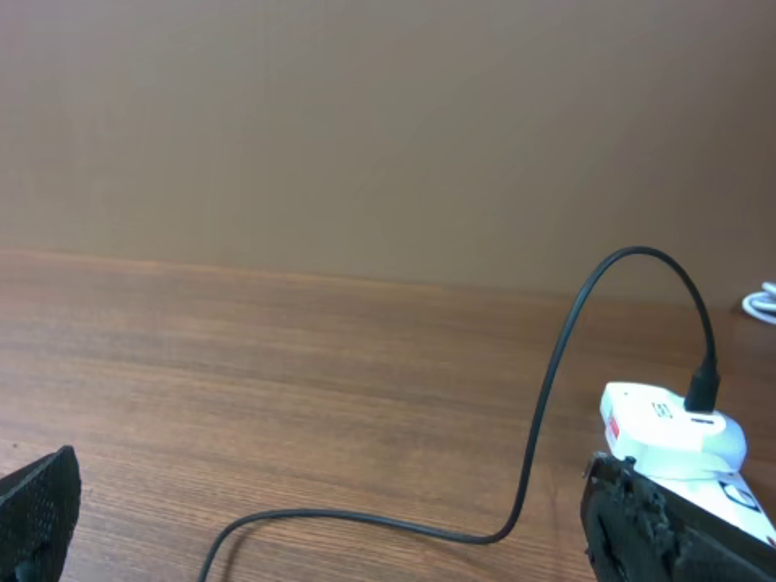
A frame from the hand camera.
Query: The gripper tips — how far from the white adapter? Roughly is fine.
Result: 29 cm.
